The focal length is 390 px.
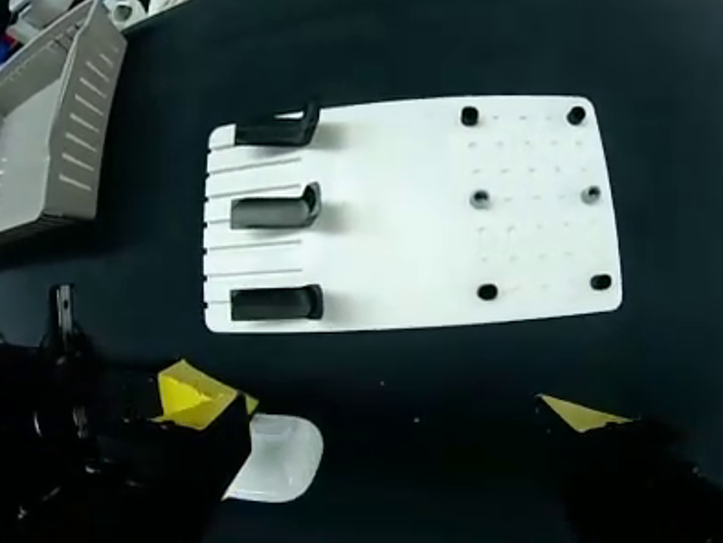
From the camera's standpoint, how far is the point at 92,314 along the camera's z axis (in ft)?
1.005

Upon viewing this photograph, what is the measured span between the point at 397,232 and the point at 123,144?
0.282 metres

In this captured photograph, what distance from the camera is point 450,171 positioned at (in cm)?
24.8

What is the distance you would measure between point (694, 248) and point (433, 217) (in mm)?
213

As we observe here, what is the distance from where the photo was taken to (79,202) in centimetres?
28.8

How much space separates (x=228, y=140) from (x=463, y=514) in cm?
33.7

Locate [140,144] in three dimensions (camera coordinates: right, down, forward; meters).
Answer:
(-0.211, -0.117, 0.309)

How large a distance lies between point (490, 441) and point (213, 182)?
0.278 m

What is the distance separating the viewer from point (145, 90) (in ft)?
1.032

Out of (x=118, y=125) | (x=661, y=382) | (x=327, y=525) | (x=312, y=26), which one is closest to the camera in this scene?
(x=661, y=382)

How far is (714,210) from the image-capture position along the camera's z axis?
21.5cm

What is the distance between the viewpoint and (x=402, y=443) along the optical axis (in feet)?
0.826

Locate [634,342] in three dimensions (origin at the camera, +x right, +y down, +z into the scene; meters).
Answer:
(0.195, 0.053, 0.226)

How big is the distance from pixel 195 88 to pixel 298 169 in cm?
14.6

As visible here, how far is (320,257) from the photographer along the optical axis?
26.0cm

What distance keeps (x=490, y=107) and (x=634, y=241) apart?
144 millimetres

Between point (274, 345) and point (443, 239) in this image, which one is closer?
point (443, 239)

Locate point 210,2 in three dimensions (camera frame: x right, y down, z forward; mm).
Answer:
(-165, -278, 312)

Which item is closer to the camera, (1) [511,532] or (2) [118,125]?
(1) [511,532]

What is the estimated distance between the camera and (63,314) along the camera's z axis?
0.140 m

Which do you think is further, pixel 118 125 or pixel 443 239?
pixel 118 125

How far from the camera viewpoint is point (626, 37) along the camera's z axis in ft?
0.775

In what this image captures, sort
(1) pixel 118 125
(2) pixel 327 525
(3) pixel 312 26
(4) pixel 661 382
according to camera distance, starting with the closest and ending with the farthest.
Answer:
(4) pixel 661 382, (2) pixel 327 525, (3) pixel 312 26, (1) pixel 118 125
